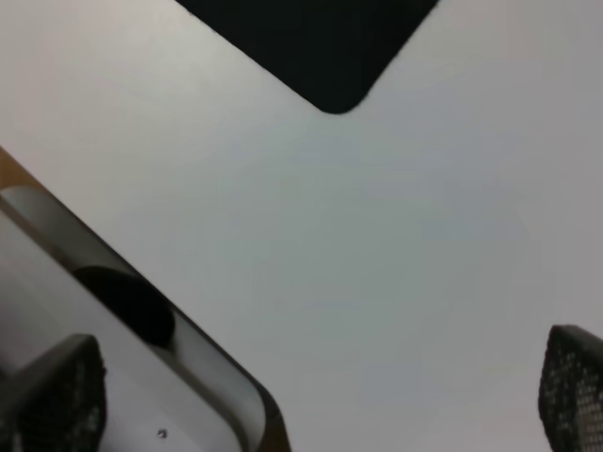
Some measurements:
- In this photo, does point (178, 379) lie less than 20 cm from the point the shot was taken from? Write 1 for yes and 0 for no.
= 0
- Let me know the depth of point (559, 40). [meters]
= 0.398
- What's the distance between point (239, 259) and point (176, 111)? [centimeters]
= 11.2
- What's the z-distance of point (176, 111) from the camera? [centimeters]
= 40.3
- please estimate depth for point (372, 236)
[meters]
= 0.392
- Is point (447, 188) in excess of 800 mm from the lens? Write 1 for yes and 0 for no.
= 0
